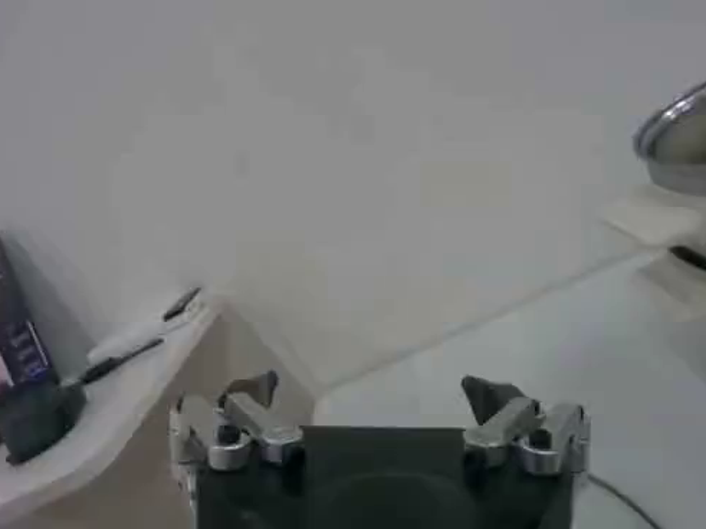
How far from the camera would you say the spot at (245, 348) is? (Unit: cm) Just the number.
72.6
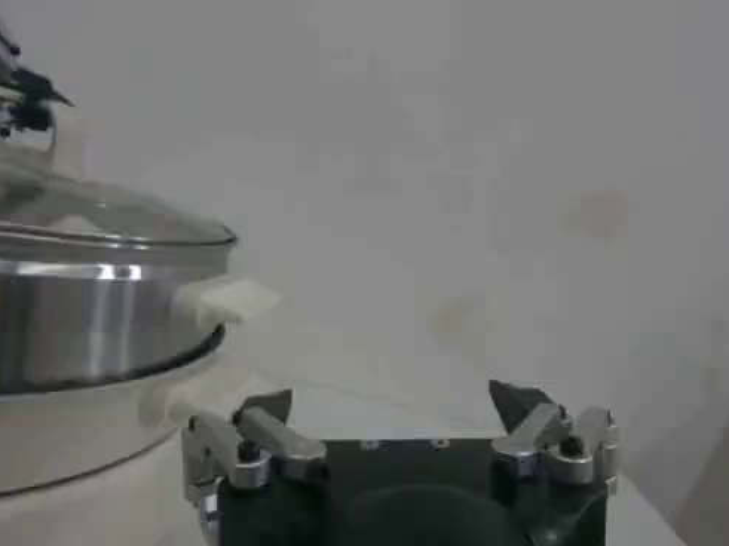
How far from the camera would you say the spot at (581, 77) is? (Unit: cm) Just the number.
60.8
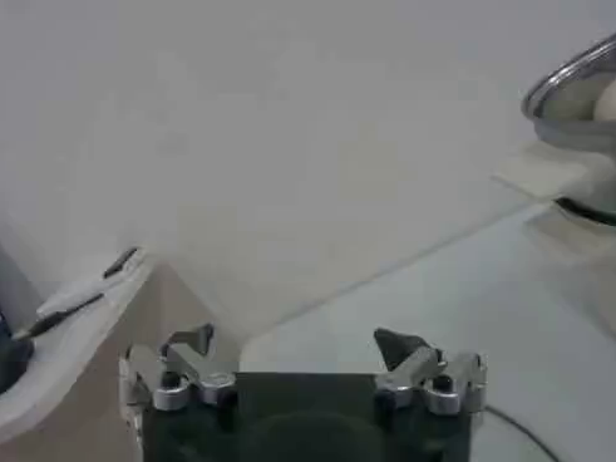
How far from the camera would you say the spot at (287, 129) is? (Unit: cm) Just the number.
61.5
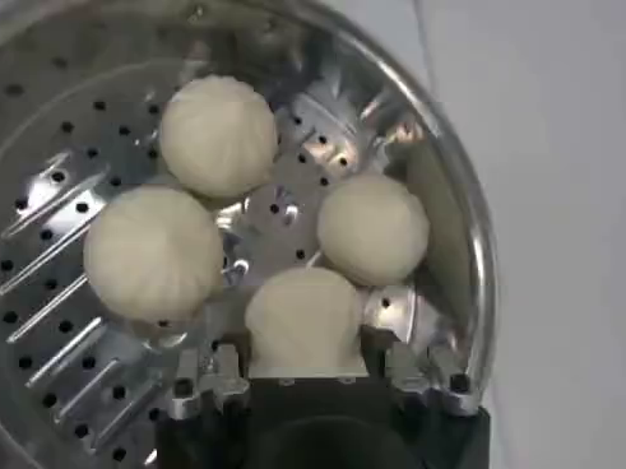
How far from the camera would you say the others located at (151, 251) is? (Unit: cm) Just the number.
20.4
